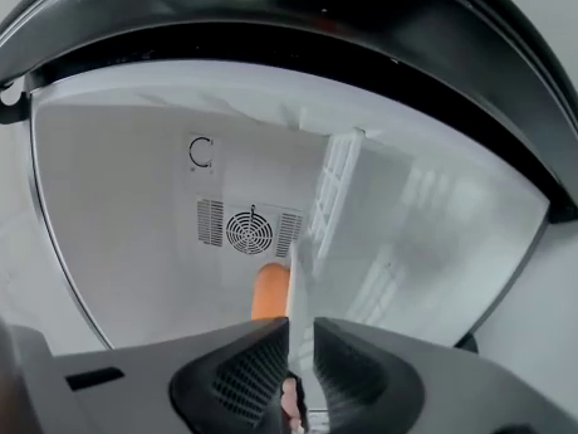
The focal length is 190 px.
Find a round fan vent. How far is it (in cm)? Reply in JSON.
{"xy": [248, 230], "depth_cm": 32.0}
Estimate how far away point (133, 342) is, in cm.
20.3
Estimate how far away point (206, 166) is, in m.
0.274
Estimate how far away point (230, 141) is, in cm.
25.7
